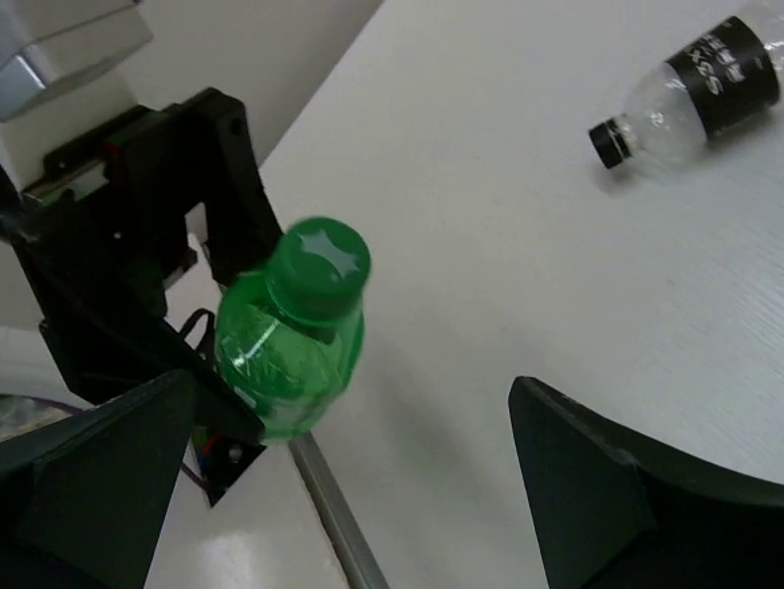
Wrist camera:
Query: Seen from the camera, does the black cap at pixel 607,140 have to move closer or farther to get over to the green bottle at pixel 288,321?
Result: closer
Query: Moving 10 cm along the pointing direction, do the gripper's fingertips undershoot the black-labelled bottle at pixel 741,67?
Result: yes
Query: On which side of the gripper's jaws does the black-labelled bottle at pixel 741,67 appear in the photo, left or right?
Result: right
